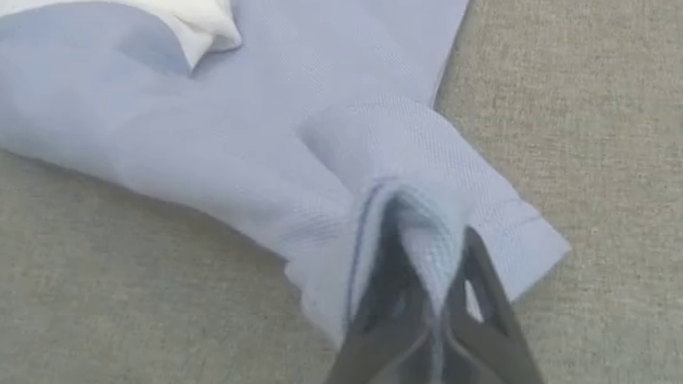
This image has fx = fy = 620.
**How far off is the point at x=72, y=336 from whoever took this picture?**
Around 19.7 cm

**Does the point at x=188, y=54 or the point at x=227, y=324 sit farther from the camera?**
The point at x=188, y=54

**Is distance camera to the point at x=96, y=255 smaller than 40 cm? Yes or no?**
Yes

